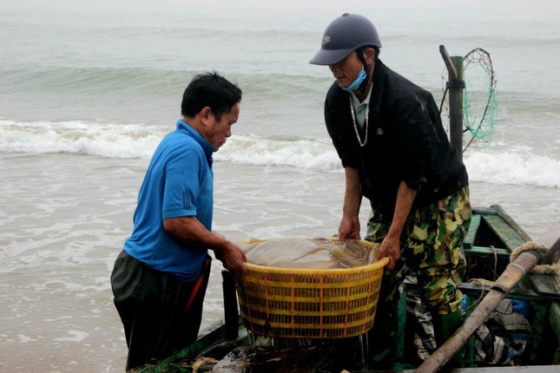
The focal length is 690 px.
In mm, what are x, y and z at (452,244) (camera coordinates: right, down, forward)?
(906, 303, 3604)

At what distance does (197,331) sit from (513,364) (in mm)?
2049

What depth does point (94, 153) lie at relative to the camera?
1340 cm

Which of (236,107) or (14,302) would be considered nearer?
(236,107)

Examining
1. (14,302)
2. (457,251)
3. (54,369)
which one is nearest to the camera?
(457,251)

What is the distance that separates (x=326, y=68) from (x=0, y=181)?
1672 cm

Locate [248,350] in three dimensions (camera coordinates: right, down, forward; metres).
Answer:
(-0.16, 0.84, 3.51)

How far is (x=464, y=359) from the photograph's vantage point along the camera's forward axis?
13.3 ft

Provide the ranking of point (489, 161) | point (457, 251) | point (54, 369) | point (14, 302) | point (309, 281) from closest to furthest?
point (309, 281), point (457, 251), point (54, 369), point (14, 302), point (489, 161)

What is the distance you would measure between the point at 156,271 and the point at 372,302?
105 cm

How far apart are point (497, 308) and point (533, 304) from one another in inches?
10.3

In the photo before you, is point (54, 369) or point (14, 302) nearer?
point (54, 369)

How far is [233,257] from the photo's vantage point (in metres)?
3.22

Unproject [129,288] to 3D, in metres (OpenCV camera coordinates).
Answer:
(-0.73, 0.50, 3.35)

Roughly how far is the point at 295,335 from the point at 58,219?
601cm

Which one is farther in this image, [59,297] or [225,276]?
[59,297]

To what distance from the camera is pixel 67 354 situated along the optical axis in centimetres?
530

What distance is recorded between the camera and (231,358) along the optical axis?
11.2ft

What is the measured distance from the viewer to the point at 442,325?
145 inches

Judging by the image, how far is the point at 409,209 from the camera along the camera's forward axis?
3.41 metres

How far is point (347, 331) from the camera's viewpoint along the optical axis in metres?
3.26

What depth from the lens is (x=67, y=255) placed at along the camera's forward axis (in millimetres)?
7344

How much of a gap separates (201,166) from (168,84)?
1921 cm
